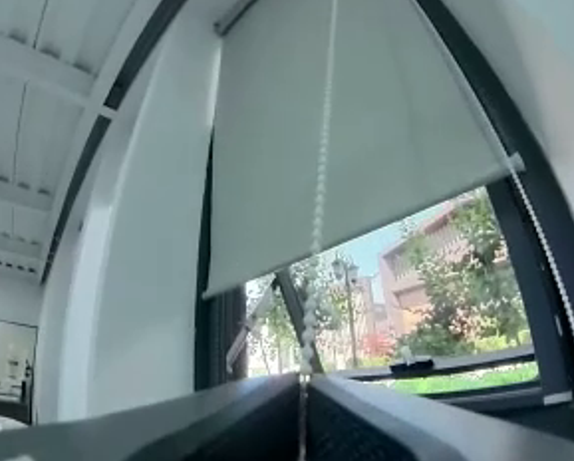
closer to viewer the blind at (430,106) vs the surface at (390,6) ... blind at (430,106)
